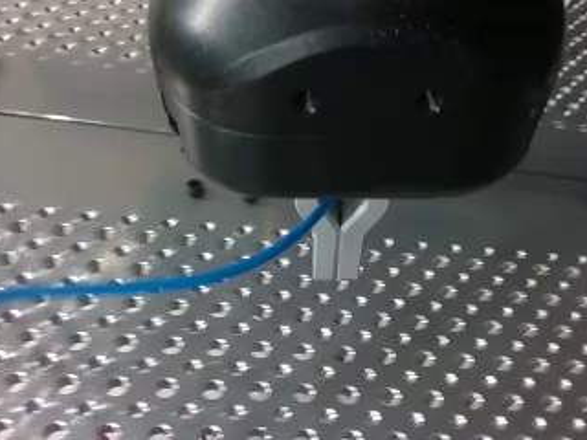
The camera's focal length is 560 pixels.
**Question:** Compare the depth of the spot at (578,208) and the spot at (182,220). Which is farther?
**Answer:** spot at (578,208)

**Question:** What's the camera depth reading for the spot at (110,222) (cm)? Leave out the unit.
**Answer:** 28.6

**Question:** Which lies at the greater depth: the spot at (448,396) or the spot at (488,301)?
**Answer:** spot at (488,301)

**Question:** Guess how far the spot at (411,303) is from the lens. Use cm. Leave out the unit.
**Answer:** 28.7

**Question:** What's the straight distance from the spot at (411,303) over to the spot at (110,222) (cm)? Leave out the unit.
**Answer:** 16.0

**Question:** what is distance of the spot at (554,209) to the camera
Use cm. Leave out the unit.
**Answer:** 35.3

